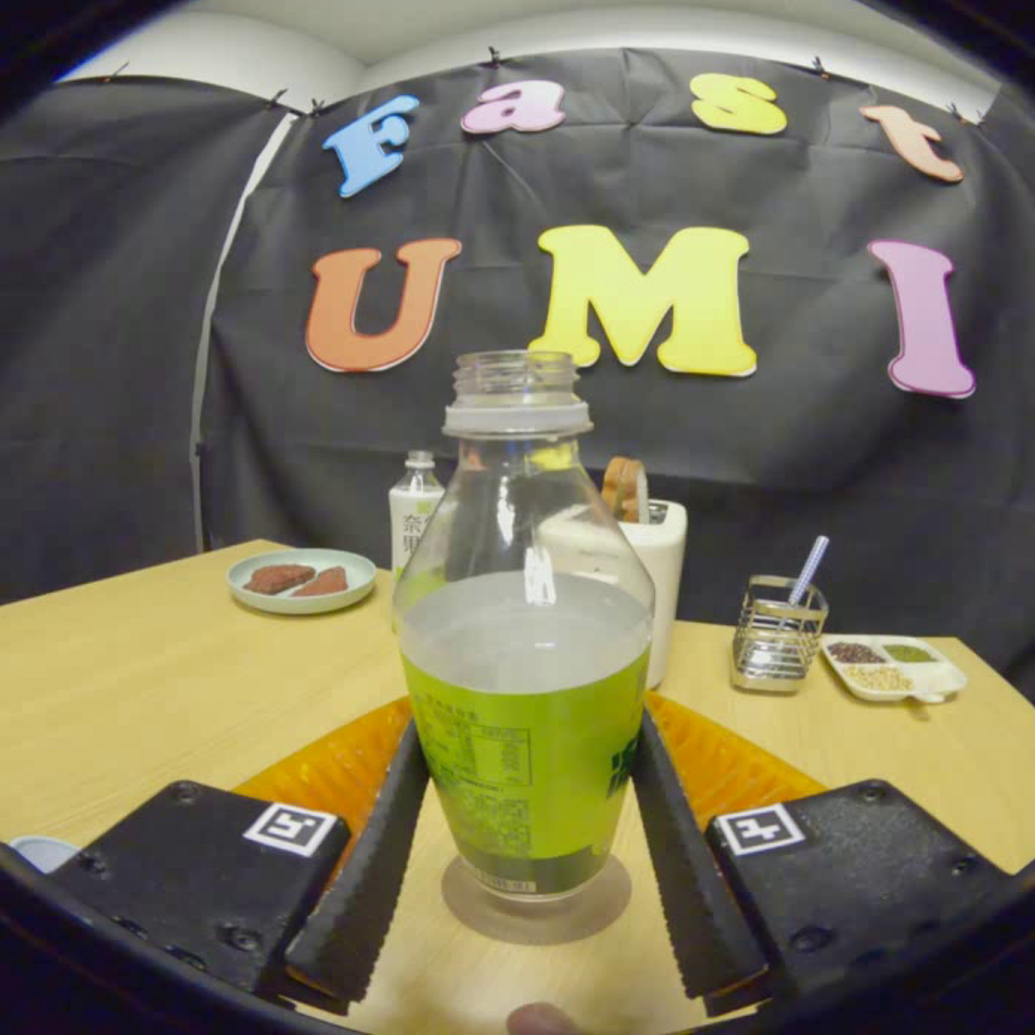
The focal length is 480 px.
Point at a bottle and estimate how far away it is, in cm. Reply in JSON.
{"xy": [526, 615], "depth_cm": 9.4}
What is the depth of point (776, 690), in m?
0.380
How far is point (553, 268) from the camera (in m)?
0.670
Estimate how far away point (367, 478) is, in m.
0.770
